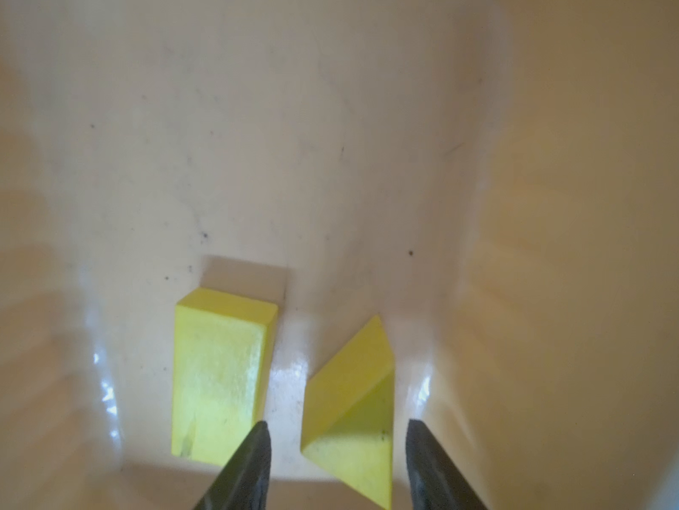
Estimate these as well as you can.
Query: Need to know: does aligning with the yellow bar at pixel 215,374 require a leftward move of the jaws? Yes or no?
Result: Yes.
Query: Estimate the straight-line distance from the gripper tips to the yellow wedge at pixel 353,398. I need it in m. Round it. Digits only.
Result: 0.02
